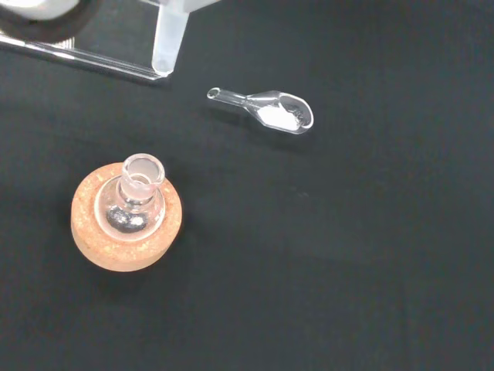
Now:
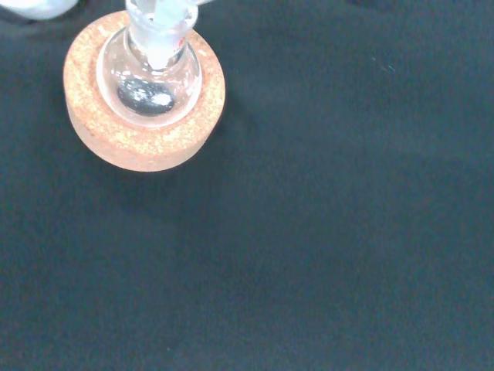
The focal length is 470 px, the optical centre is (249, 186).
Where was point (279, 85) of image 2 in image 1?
[223, 207]
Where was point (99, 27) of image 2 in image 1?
[97, 175]
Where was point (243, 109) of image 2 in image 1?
[197, 225]
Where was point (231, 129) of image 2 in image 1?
[187, 239]
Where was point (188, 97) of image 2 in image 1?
[156, 221]
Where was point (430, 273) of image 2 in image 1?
[335, 347]
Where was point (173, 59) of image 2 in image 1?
[146, 200]
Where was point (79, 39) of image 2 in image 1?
[84, 183]
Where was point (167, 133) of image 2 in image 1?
[140, 245]
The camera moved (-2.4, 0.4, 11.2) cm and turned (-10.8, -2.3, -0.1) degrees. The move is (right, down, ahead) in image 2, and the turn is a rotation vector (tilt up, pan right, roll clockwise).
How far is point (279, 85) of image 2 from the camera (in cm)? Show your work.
Same point in image 1: (223, 207)
Lens distortion: small
With the camera's turn undone = (223, 207) rotated by (10.8, 2.3, 0.1) degrees = (242, 118)
Shift in x = 242 - 279 = -37 px
Pixels from centre = 242 - 249 = -7 px
Depth = (focal length × move right - pixels from centre × move ahead) / shift = (470 × (-2.4) - (-7) × 11.2) / (-37) = (-1128 - (-78.4)) / (-37) = -1049.6 / (-37) = 28.4 cm
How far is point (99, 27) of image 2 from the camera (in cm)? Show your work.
Same point in image 1: (97, 175)
Lens distortion: small
With the camera's turn undone = (97, 175) rotated by (10.8, 2.3, 0.1) degrees = (115, 85)
Shift in y = 85 - 27 = 58 px
Pixels from centre = 85 - 186 = -101 px
Depth = (focal length × move down - pixels from centre × move ahead) / shift = (470 × 0.4 - (-101) × 11.2) / 58 = (188 - (-1131.2)) / 58 = 1319.2 / 58 = 22.7 cm
